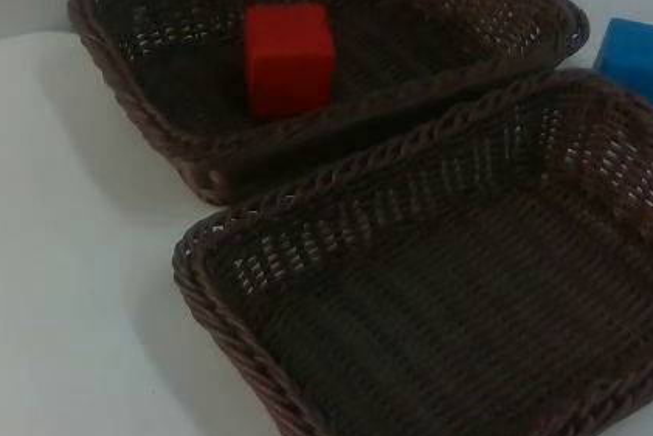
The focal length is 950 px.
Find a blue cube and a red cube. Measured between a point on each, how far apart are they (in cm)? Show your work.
Blue cube: at (641, 56), depth ≈ 59.8 cm
Red cube: at (287, 56), depth ≈ 56.7 cm
Difference across the image ≈ 22.2 cm
Depth difference = 59.8 − 56.7 = 3.1 cm
Straight-line distance = √(difference across the image² + depth difference²) = √(22.2² + 3.1²) = 22.4 cm
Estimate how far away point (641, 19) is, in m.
0.714
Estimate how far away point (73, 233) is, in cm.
56.5
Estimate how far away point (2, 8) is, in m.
0.669
